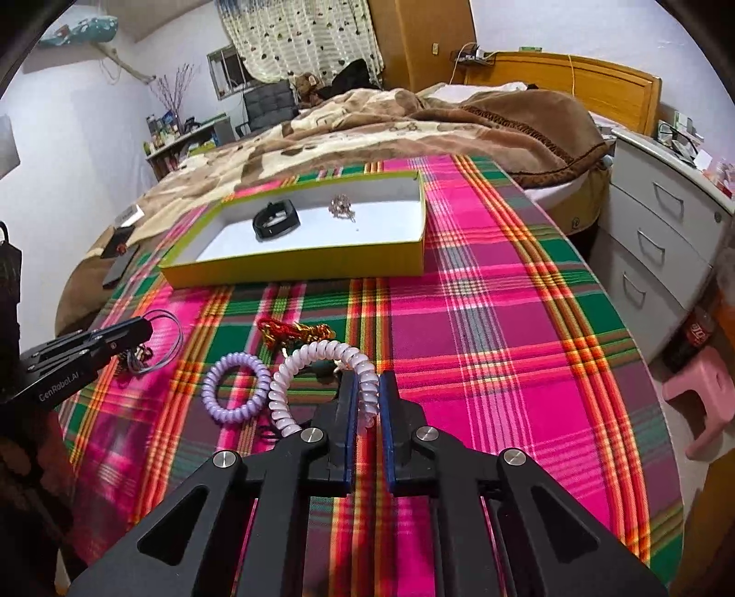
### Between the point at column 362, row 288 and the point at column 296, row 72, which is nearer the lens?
point at column 362, row 288

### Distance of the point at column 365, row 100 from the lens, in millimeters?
1131

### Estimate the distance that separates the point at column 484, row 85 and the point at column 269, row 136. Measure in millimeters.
1398

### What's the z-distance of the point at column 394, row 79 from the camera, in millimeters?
1715

